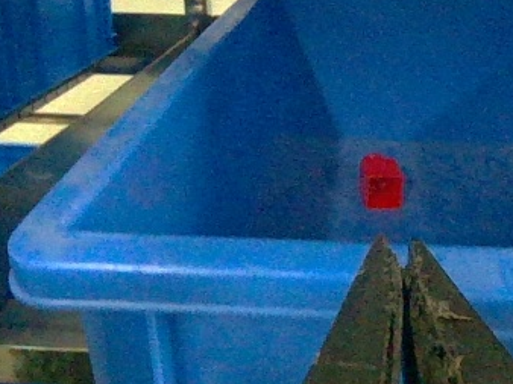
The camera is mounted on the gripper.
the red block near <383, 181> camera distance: 53 centimeters
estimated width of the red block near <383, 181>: 4 centimeters
